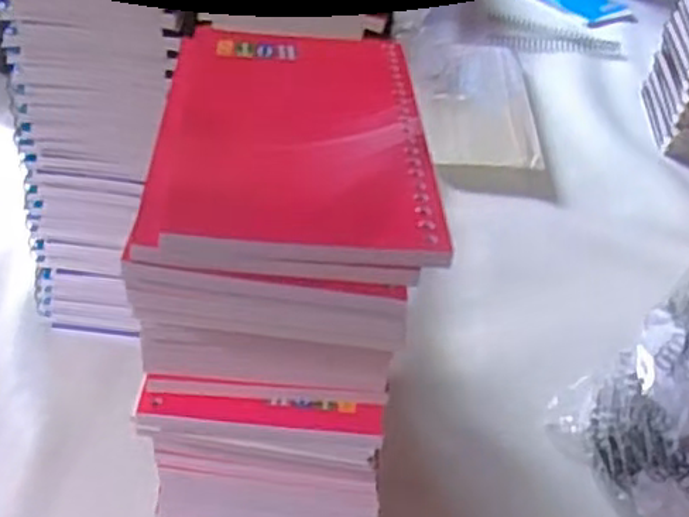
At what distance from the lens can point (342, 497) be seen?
0.31 metres

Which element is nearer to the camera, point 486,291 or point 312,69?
point 312,69

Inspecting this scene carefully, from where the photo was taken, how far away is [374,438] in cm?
27.9

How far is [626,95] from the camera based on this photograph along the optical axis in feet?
2.93

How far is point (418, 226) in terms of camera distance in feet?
0.80

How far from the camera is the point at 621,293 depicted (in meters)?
0.64

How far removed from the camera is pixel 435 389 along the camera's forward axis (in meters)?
0.54

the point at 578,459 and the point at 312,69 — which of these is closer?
the point at 312,69

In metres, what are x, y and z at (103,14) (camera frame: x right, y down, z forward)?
(-0.120, -0.122, 0.418)

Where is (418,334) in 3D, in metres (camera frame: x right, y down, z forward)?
(0.050, 0.052, 0.582)

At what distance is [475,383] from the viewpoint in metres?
0.56

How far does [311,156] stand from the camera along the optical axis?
0.27 metres

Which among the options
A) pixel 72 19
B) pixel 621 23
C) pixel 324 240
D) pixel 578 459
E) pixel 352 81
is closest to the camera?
pixel 324 240

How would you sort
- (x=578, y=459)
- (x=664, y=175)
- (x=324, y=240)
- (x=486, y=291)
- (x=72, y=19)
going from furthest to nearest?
(x=664, y=175) → (x=486, y=291) → (x=578, y=459) → (x=72, y=19) → (x=324, y=240)

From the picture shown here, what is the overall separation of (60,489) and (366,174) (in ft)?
0.96

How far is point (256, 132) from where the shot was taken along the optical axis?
274 mm

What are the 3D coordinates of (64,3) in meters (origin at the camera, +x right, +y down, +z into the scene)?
(-0.137, -0.125, 0.410)

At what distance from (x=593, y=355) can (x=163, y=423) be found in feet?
1.25

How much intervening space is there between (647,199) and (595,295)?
13.8 centimetres

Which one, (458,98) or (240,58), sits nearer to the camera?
(240,58)

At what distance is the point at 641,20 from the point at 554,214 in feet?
1.50

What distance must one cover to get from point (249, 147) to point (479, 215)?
1.527 ft

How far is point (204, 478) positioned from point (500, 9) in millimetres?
835
